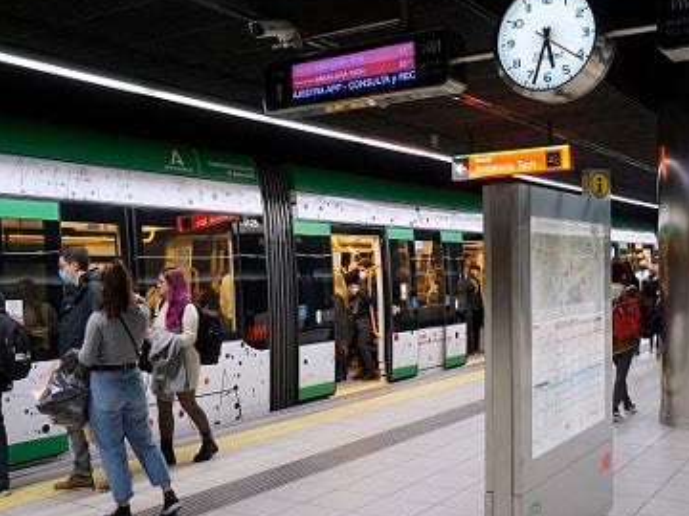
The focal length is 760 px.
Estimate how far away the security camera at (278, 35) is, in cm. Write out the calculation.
Opposite edges: (248, 31), (301, 34)
Actual size ≈ 34.6 cm
Size in the image = √((301 - 248)² + (34 - 31)²) = 53 px
Distance = focal length × actual size / size in the image = 760 × 34.6 / 53 = 496.2 cm
